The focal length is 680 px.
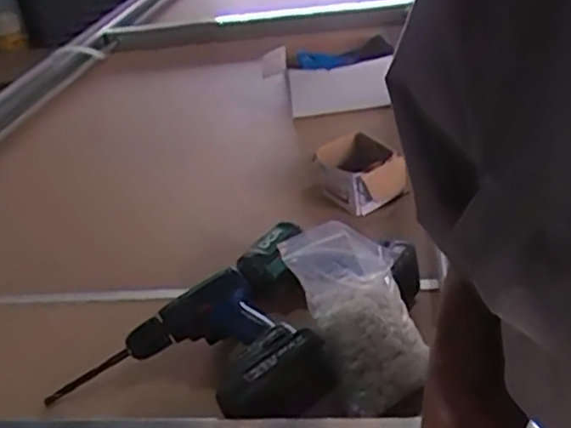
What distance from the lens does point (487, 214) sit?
1.052ft

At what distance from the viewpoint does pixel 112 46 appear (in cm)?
200.8

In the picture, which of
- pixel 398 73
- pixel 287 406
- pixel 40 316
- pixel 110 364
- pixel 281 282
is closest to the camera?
pixel 398 73

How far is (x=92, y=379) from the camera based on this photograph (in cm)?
78.0

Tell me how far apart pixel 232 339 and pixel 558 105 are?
580 millimetres

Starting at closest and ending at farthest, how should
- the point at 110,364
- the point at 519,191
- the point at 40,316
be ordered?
the point at 519,191, the point at 110,364, the point at 40,316

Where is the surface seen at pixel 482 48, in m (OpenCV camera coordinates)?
(0.087, -0.073, 0.299)

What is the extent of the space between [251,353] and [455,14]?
46.7 centimetres

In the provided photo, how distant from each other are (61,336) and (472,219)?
921 mm

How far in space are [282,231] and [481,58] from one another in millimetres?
640

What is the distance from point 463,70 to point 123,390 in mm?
592

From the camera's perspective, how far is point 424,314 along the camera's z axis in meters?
0.855

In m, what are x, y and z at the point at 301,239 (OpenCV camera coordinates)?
(0.017, 0.027, 0.711)

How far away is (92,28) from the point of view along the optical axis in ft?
6.575

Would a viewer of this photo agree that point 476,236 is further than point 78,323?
No

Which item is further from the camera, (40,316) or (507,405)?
(40,316)

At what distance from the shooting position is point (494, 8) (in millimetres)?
290

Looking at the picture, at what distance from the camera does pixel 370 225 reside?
3.476 ft

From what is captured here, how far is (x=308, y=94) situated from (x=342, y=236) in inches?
30.32

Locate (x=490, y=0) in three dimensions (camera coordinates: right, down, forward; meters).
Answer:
(0.088, -0.091, 0.291)

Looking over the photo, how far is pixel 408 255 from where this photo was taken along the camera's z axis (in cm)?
83.0

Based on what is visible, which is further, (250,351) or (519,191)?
(250,351)

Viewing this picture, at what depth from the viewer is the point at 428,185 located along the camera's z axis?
0.391 metres
